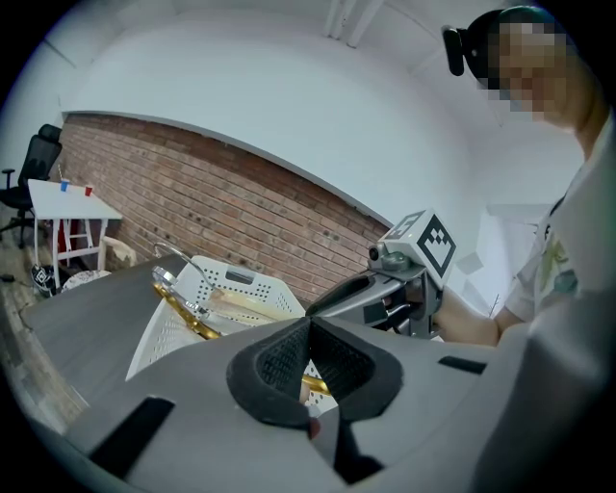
Let me know the depth of the basket at (227, 284). Answer in a sentence. The estimated depth of the basket at (227, 284) from the camera is 35.5 centimetres.
What's the camera's distance to the spot at (285, 218)? Answer in a sentence. In camera coordinates, the spot at (285, 218) has a depth of 82.0 centimetres.
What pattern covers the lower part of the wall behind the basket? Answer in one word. Brick
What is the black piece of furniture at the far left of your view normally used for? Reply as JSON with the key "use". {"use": "sitting"}
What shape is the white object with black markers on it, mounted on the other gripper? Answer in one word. Cube
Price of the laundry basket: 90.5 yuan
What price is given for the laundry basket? The laundry basket's price is given as 90.5 yuan.
